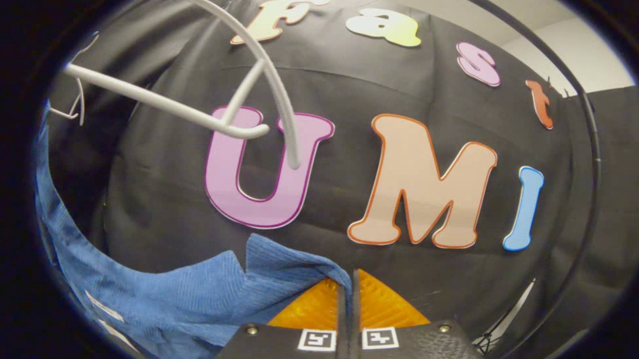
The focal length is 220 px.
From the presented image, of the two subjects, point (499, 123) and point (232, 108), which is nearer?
point (232, 108)

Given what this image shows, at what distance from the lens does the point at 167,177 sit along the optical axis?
419 mm

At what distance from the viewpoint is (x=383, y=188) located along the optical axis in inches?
14.39

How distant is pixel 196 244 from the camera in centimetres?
38.6

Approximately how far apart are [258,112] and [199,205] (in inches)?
10.21

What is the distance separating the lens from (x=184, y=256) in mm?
382

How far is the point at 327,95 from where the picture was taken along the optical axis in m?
0.403

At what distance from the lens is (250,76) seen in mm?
119

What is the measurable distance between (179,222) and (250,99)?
353 millimetres

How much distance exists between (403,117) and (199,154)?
1.457 ft

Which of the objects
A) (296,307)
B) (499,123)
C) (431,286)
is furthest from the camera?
(499,123)

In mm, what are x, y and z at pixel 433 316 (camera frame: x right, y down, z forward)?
(261, 376, 346)

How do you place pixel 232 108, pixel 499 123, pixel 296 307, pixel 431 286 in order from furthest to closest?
1. pixel 499 123
2. pixel 431 286
3. pixel 232 108
4. pixel 296 307

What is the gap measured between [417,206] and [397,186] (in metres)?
0.063

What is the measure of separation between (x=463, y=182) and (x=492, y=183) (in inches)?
4.20

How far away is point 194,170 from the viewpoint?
41.6cm

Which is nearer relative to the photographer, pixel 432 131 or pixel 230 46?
pixel 432 131

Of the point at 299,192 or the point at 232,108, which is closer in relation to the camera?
the point at 232,108

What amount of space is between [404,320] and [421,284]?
384 mm

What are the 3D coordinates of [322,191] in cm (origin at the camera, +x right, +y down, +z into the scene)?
(0.5, 2.4, 38.0)

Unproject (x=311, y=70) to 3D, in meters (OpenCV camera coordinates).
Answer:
(-0.025, -0.279, 0.419)

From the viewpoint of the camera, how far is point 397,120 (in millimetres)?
362

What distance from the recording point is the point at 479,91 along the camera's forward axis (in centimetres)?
43.0
